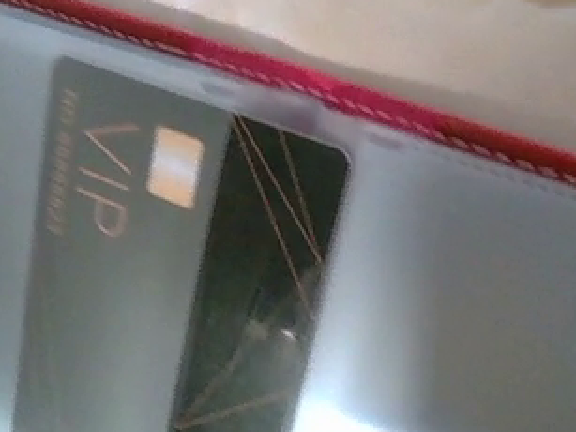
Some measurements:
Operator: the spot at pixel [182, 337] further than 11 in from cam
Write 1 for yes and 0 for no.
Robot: 0
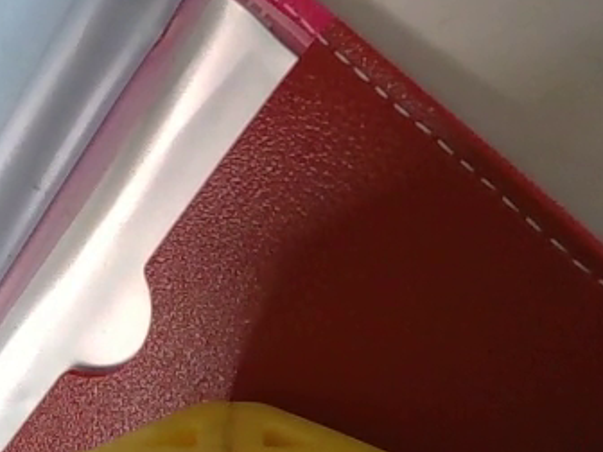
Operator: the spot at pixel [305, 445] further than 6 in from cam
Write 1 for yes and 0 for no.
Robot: 0
